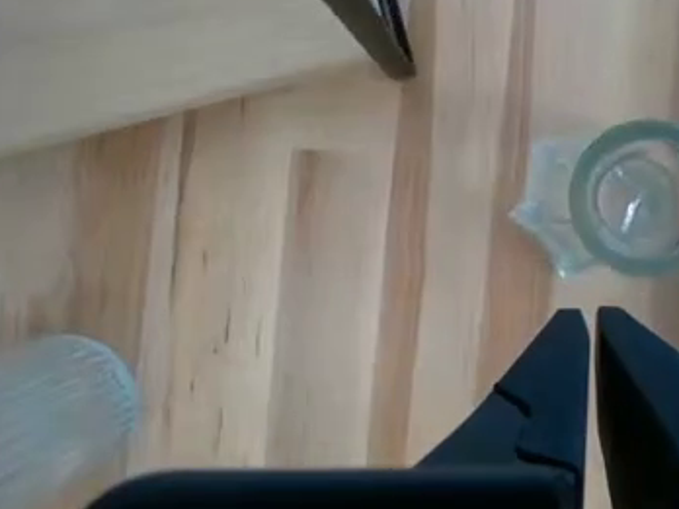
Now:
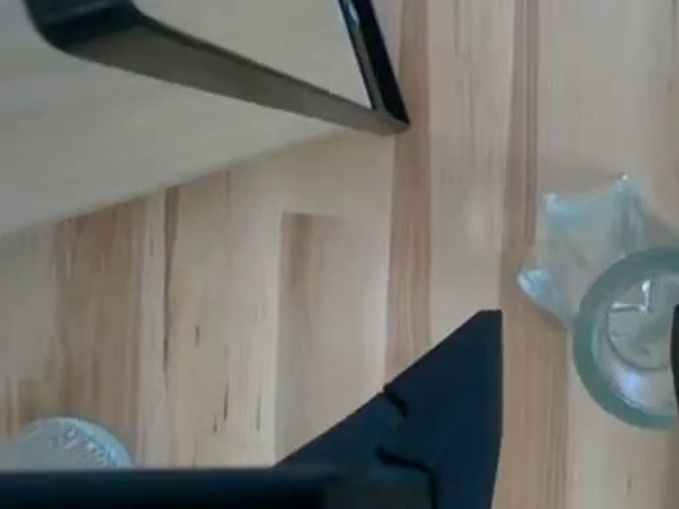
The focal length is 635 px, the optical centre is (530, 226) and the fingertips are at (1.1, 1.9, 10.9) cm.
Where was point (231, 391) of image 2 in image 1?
[233, 315]
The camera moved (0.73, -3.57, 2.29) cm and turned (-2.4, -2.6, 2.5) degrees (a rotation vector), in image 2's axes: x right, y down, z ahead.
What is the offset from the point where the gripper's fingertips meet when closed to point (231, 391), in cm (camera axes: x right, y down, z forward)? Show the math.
Match in image 1: (233, 315)
Lens distortion: small
Corrected for the turn = (233, 315) rotated by (2.4, 2.6, -2.5) degrees = (272, 298)
Disparity in y = 298 − 391 = -93 px
Pixels from centre = 298 − 226 = 72 px
Depth = (focal length × move down − pixels from centre × move ahead) ÷ disparity = (635 × (-3.57) − 72 × 2.29) ÷ (-93) = (-2266.95 − 164.88) ÷ (-93) = -2431.83 ÷ (-93) = 26.1 cm
Right of the camera ≈ -12.5 cm
Down from the camera ≈ 6.9 cm
Offset = (right, down, depth) − fingertips = (-12.5, 6.9, 26.1) − (1.1, 1.9, 10.9) = (-13.6, 5.0, 15.2) cm
Between the fingers? no
